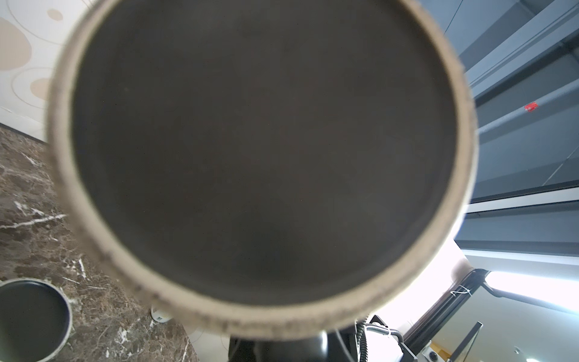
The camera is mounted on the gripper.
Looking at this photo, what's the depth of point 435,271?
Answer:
75.6 cm
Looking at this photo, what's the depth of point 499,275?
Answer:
66.8 cm
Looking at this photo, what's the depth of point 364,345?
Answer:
33.0 cm
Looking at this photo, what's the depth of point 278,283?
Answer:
5.8 cm
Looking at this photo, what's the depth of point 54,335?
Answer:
19.9 cm
